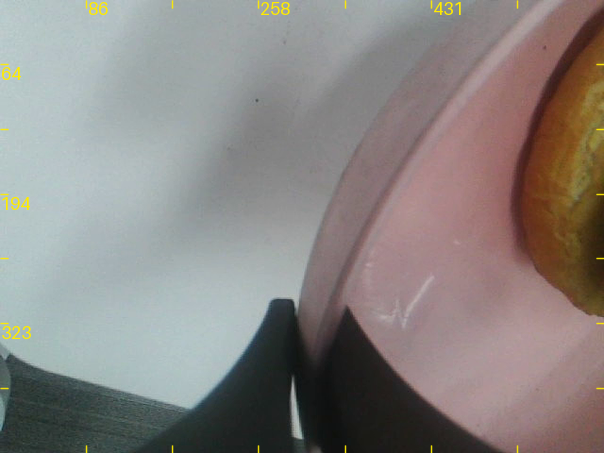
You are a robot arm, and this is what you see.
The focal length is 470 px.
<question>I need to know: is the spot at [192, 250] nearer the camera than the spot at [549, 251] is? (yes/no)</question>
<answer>No</answer>
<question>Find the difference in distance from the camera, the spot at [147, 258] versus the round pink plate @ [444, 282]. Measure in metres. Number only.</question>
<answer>0.070</answer>
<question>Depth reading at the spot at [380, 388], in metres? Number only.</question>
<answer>0.078</answer>
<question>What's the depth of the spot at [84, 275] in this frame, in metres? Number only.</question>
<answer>0.181</answer>
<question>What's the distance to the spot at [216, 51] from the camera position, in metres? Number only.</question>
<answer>0.180</answer>
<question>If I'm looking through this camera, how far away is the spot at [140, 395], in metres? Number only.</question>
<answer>0.207</answer>
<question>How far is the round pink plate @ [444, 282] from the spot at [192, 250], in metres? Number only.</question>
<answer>0.112</answer>
